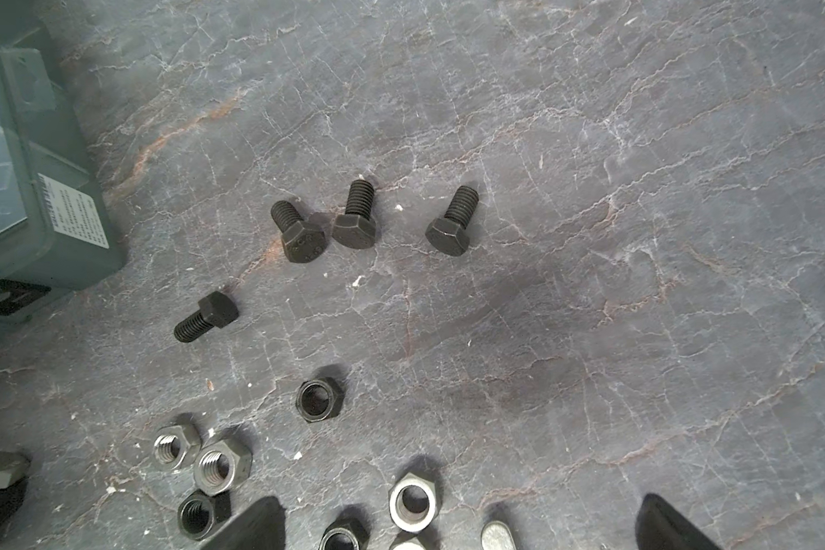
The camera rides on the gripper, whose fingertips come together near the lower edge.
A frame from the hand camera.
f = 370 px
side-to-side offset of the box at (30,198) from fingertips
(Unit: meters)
Left by 0.21 metres

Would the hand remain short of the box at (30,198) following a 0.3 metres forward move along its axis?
No

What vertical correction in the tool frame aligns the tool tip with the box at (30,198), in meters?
Up by 0.05 metres

